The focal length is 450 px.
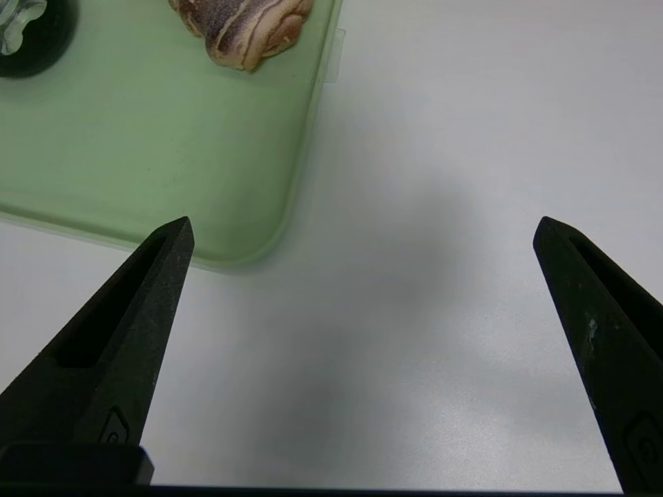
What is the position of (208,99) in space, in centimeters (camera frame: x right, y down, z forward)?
(-6.7, -8.2, 24.5)

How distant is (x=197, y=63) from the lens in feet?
0.816

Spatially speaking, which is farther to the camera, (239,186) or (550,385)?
(239,186)

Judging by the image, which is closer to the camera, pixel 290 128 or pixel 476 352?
pixel 476 352

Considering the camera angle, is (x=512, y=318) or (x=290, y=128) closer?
(x=512, y=318)

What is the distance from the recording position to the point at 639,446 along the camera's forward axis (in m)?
0.073

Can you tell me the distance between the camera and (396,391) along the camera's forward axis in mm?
214

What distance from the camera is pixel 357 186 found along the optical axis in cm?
22.9

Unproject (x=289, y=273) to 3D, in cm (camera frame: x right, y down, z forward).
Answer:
(-2.1, 1.3, 22.8)

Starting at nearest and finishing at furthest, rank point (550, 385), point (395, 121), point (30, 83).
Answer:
point (550, 385) → point (395, 121) → point (30, 83)

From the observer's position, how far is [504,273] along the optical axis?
215 millimetres

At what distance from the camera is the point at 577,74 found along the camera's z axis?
0.729 ft

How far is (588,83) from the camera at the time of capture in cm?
22.1

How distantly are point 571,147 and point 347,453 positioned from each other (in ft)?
0.601

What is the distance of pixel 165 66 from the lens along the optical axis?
251 mm

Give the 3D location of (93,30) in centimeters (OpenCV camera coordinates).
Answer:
(-14.0, -12.9, 26.0)

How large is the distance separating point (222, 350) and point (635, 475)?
0.187 meters

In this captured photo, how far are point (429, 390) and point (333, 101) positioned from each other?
0.505 feet

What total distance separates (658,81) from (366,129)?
141 millimetres

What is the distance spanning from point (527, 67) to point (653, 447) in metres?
0.204

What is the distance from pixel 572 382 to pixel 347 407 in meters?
0.104

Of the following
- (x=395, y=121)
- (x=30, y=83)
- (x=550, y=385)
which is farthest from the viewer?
(x=30, y=83)

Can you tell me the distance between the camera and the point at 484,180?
8.72 inches
